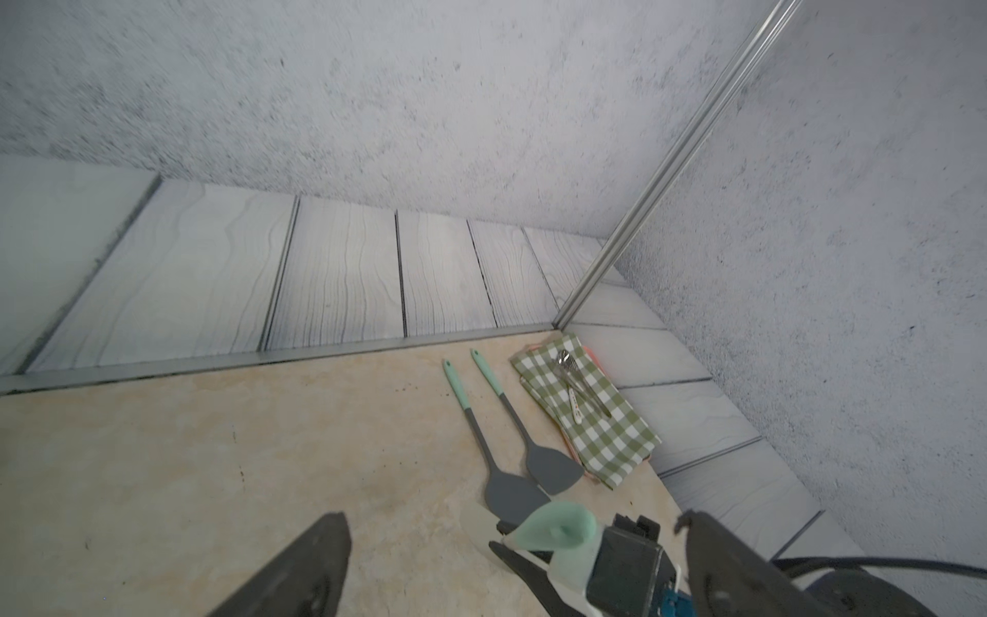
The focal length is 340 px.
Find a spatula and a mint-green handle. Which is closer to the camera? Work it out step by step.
Spatula: pixel (512, 495), depth ≈ 53.9 cm
Mint-green handle: pixel (478, 358), depth ≈ 71.5 cm
Comparison: 53.9 < 71.5
Closer: spatula
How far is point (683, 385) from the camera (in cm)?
72.8
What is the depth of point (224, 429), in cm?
44.0
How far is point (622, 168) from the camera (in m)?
0.672
